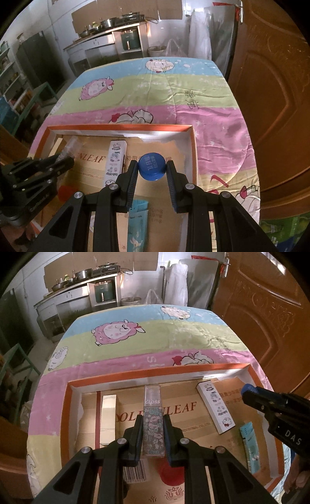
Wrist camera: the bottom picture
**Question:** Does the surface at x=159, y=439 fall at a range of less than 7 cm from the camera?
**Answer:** no

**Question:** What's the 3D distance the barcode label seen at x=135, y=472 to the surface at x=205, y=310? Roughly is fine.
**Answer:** 0.52 m

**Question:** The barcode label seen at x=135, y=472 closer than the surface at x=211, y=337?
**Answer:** yes

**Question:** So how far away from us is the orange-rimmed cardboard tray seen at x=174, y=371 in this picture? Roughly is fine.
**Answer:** 0.15 m

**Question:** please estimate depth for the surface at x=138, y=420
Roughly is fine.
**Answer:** 0.11 m

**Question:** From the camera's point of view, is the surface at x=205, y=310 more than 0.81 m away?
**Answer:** no

